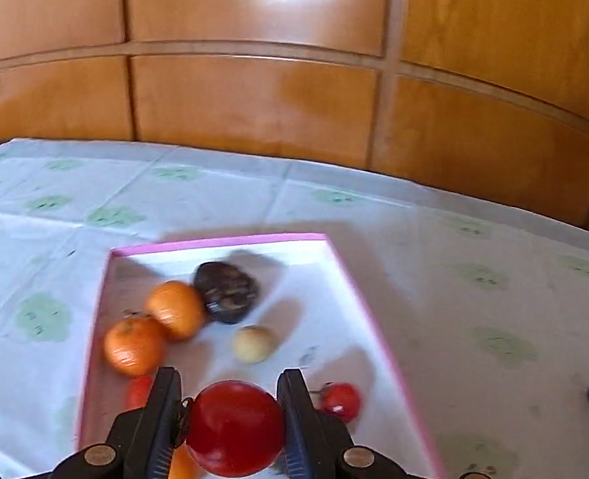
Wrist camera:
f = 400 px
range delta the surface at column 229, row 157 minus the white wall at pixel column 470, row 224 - Not in view.
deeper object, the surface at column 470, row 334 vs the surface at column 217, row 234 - The surface at column 217, row 234.
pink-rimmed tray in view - True.
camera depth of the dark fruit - 29.1 centimetres.
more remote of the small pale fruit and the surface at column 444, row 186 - The surface at column 444, row 186.
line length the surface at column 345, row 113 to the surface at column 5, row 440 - 54.2 centimetres.
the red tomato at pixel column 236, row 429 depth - 9.5 centimetres.
